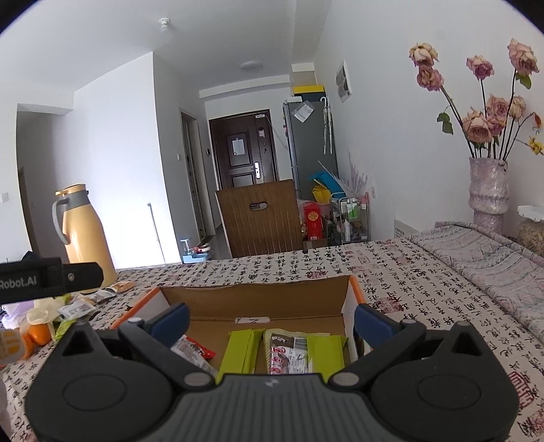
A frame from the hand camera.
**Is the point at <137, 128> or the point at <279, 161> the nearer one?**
point at <137, 128>

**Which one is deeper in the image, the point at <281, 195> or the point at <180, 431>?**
point at <281, 195>

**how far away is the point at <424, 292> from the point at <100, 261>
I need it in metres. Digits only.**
0.79

